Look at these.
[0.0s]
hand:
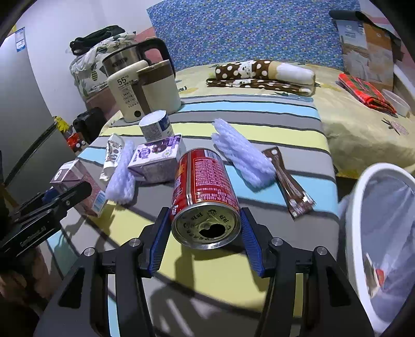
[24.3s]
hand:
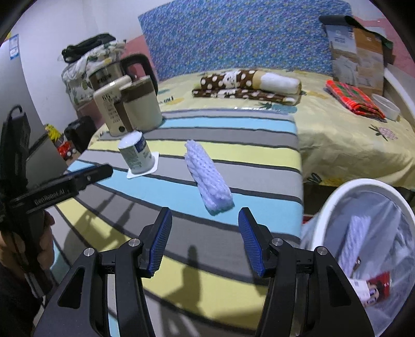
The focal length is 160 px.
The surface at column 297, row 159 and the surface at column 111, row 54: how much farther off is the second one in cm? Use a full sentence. The camera's distance to the surface at column 111, row 54 is greater than its distance to the surface at column 297, row 159 by 59.5 cm.
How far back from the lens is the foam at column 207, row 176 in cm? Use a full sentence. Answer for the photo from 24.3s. The z-distance from the camera to the foam at column 207, row 176 is 18.8 cm.
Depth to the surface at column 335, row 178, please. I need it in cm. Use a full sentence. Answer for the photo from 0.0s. The surface at column 335, row 178 has a depth from the camera of 14.8 cm.
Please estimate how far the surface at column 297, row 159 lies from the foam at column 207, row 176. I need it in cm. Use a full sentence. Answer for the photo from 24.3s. The distance separating the surface at column 297, row 159 and the foam at column 207, row 176 is roughly 14.7 cm.
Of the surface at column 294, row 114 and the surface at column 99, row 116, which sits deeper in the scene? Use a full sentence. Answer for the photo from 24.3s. Between the surface at column 294, row 114 and the surface at column 99, row 116, the more distant from the lens is the surface at column 99, row 116.
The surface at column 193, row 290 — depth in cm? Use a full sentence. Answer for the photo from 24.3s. Measured from the camera, the surface at column 193, row 290 is 12.1 cm away.
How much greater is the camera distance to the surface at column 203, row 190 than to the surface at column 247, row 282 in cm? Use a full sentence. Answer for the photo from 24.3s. Compared with the surface at column 247, row 282, the surface at column 203, row 190 is farther from the lens by 7.4 cm.
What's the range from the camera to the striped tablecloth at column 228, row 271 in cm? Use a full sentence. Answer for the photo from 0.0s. The estimated depth of the striped tablecloth at column 228, row 271 from the camera is 11.3 cm.
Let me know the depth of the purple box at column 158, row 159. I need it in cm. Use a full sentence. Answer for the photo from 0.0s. Along the camera's viewing axis, the purple box at column 158, row 159 is 18.7 cm out.
